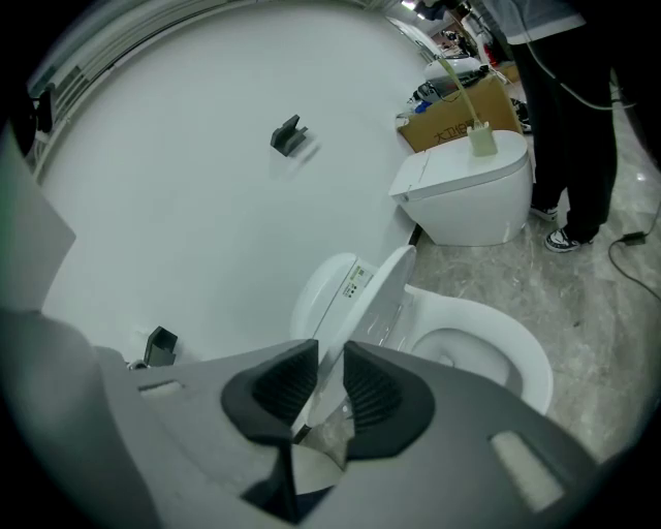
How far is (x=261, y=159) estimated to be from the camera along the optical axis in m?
0.602

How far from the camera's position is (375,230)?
913 millimetres

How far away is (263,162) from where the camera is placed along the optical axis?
1.993 feet

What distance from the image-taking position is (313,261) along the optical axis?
75.4 cm

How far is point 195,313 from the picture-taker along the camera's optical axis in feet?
1.737

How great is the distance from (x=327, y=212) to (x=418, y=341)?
0.669 metres

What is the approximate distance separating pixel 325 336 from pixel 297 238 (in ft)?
1.475

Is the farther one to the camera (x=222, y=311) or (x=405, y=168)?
(x=405, y=168)

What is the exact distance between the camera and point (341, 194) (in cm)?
79.2

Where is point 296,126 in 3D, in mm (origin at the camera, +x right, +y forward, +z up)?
(-180, 647, 709)

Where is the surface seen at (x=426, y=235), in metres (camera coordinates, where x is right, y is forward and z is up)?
(0.719, 1.071, 0.211)

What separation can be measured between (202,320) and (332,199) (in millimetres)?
841

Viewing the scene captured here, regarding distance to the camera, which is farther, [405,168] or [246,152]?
[405,168]

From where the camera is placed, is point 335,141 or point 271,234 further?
point 335,141

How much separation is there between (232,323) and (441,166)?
1195 mm

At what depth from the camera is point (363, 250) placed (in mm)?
882

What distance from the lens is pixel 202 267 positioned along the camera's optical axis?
539 millimetres

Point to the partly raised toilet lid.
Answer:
(379, 301)

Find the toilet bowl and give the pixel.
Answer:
(495,350)
